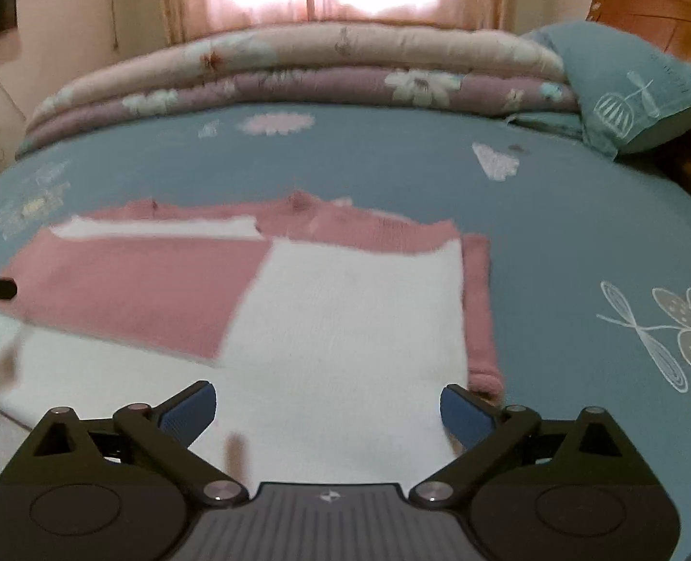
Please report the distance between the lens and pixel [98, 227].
Its depth is about 314 millimetres.
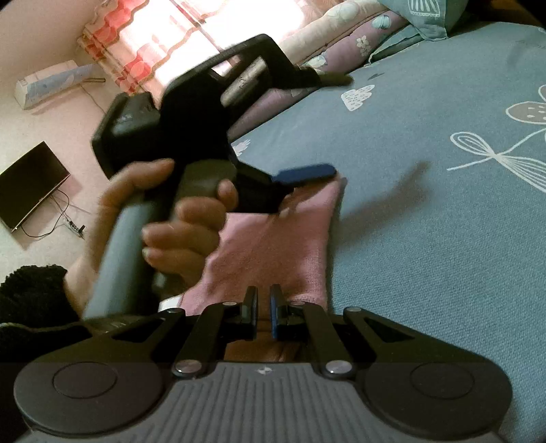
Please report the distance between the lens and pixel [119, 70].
Its depth is about 1887 millimetres.
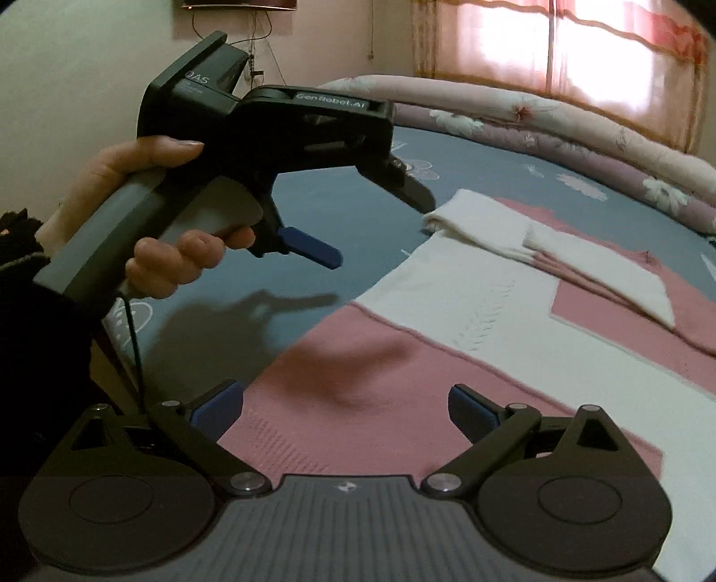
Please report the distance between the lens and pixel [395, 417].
Its depth is about 200 millimetres.
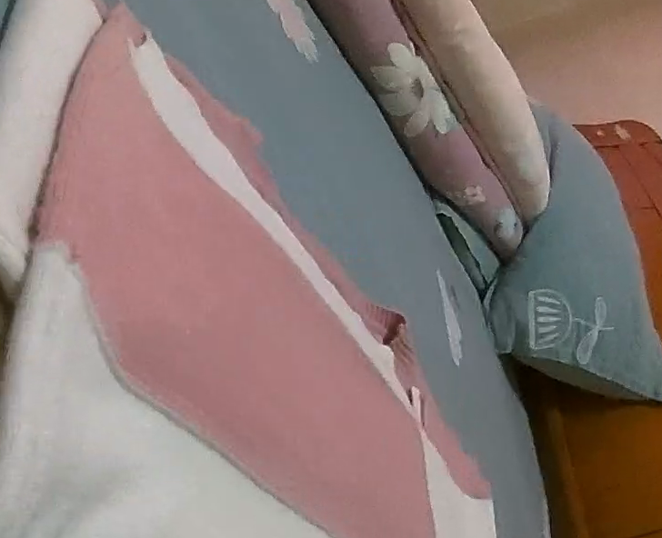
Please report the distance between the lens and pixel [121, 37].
Its depth is about 233 millimetres.
